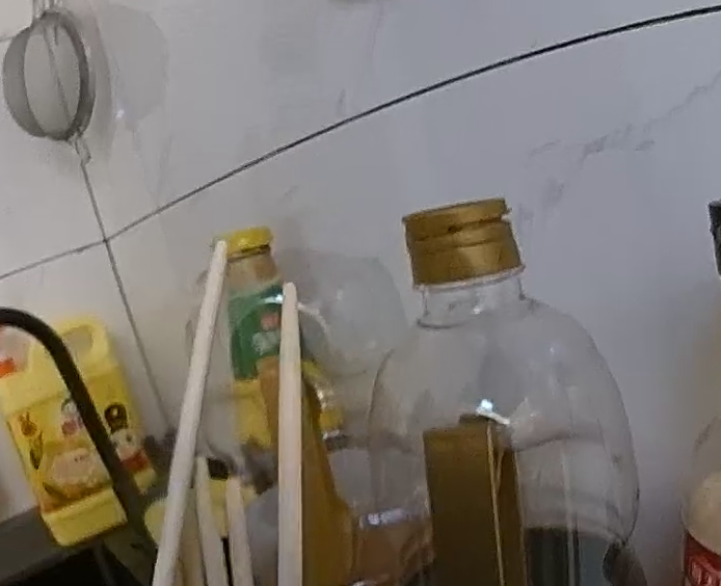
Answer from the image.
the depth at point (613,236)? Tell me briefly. Close to 24.9 centimetres.
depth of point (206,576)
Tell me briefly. 14.5 centimetres, roughly.
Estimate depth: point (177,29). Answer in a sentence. I'd estimate 45.9 centimetres.
